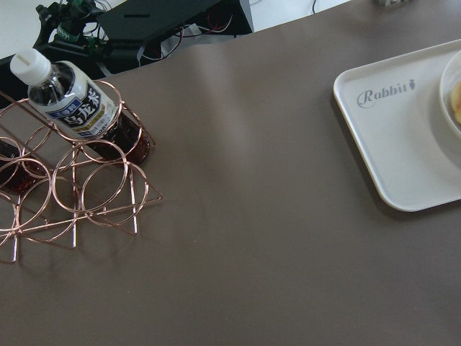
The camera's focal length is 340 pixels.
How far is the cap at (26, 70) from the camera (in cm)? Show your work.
Actual size ≈ 3.0 cm
Endpoints: (19, 79), (41, 54)
Size in pixels = √((41 − 19)² + (79 − 54)²) = 33 px
Depth = focal length × actual size ÷ size in pixels = 340 × 3.0 ÷ 33 = 30.9 cm
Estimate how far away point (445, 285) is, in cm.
37.3
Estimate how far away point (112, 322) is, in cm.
41.2
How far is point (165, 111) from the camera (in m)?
0.518
